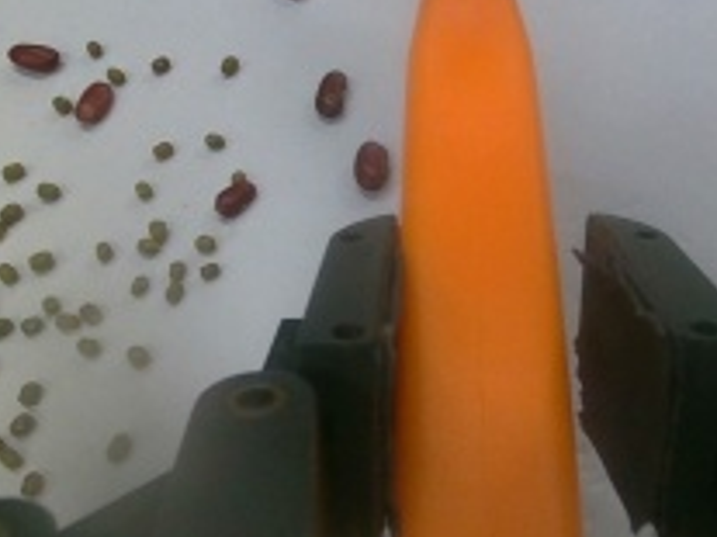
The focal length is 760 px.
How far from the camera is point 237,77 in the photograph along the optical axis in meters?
0.218

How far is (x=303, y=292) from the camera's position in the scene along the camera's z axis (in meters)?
0.181

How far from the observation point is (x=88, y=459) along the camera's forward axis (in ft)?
0.551

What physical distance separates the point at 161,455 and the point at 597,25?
0.163 meters

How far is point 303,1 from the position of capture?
23.1 cm

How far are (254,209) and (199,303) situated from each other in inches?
1.11

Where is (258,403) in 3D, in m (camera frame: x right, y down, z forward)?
(-0.009, 0.012, 0.070)

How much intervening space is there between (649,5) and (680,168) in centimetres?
6.0

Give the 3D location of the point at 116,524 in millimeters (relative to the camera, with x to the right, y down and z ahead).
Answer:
(-20, 21, 64)

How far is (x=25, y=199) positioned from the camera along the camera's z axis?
0.206 m

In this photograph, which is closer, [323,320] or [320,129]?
[323,320]

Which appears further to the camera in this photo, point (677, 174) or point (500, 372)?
point (677, 174)

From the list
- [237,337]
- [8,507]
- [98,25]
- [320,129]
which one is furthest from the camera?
[98,25]

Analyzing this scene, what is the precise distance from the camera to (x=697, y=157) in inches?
7.27

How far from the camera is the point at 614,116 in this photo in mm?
195

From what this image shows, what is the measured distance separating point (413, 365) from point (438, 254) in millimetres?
13

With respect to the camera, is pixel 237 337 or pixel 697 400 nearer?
pixel 697 400

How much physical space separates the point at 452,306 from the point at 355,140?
125 millimetres

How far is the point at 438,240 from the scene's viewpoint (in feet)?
0.283

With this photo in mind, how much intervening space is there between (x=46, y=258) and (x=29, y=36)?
0.087 metres

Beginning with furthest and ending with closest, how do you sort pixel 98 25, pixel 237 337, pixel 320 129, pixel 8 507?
pixel 98 25 > pixel 320 129 > pixel 237 337 > pixel 8 507

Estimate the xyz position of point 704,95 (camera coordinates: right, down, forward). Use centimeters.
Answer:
(9.4, -4.7, 19.4)

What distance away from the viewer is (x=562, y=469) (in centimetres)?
7.7
